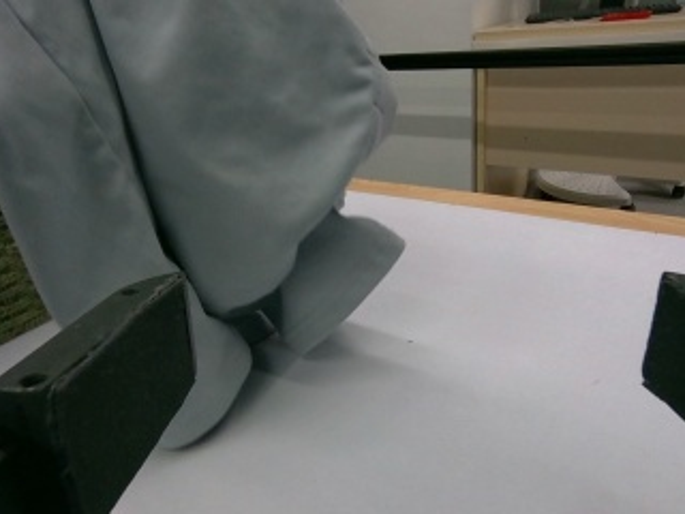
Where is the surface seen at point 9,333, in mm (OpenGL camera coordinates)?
(-259, -60, -381)

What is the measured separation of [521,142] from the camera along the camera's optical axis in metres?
1.496

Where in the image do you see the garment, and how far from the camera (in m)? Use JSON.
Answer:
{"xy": [202, 150], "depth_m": 0.215}

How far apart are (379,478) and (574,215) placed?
399 millimetres

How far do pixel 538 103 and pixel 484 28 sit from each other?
0.302 meters

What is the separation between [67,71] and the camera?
0.650 feet

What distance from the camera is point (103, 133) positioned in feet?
0.681

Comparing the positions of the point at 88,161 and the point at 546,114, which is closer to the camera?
the point at 88,161

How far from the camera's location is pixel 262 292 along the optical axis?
254 mm

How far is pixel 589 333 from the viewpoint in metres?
0.295

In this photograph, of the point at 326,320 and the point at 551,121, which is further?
the point at 551,121

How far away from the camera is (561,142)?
4.652 ft

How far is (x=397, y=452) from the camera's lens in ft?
0.772

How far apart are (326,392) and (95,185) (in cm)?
16.6

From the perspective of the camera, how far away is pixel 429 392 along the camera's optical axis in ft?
0.883

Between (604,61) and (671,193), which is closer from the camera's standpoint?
(604,61)

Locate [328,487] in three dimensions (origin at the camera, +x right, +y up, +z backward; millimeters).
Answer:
(-6, -110, -223)

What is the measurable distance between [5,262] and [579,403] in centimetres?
41.0
